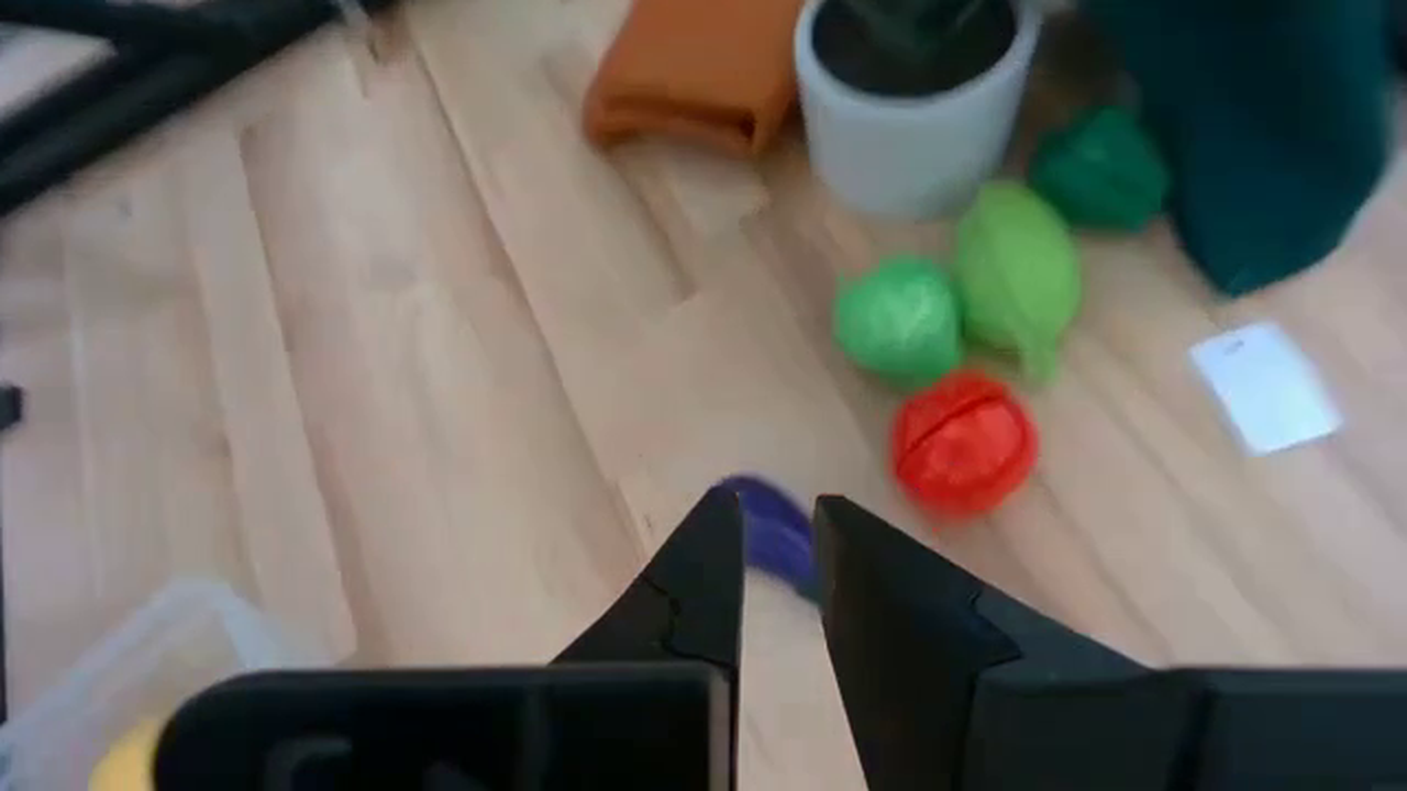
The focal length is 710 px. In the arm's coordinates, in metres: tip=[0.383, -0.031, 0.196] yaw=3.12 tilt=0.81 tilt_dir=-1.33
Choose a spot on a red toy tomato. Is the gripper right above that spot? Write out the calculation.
Red toy tomato: pixel (964, 429)
Spot straight below the gripper: (853, 640)
Error right in the image ≈ 0.049 m
Error up in the image ≈ 0.066 m
Image right, in the arm's axes = (cos(yaw), sin(yaw)) = (cos(3.12), sin(3.12)) = (-1.000, 0.022)
Image up, in the arm's axes = (-sin(yaw), cos(yaw)) = (-0.022, -1.000)
Move = error right × image right + error up × image up = 0.049 × (-1.000, 0.022) + 0.066 × (-0.022, -1.000) = (-0.050, -0.065) m
Goal = tip + move = (0.383, -0.031) + (-0.050, -0.065) = (0.333, -0.096) m
Length of the move = √((-0.050)² + (-0.065)²) = 0.082 m
Lined up (within 0.02 m)? 0.082 ≥ 0.02, so no
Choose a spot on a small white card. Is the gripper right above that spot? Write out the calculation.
Small white card: pixel (1254, 363)
Spot straight below the gripper: (853, 640)
Error right in the image ≈ 0.169 m
Error up in the image ≈ 0.102 m
Image right, in the arm's axes = (cos(yaw), sin(yaw)) = (cos(3.12), sin(3.12)) = (-1.000, 0.022)
Image up, in the arm's axes = (-sin(yaw), cos(yaw)) = (-0.022, -1.000)
Move = error right × image right + error up × image up = 0.169 × (-1.000, 0.022) + 0.102 × (-0.022, -1.000) = (-0.171, -0.098) m
Goal = tip + move = (0.383, -0.031) + (-0.171, -0.098) = (0.212, -0.129) m
Length of the move = √((-0.171)² + (-0.098)²) = 0.197 m
Lined up (within 0.02 m)? 0.197 ≥ 0.02, so no
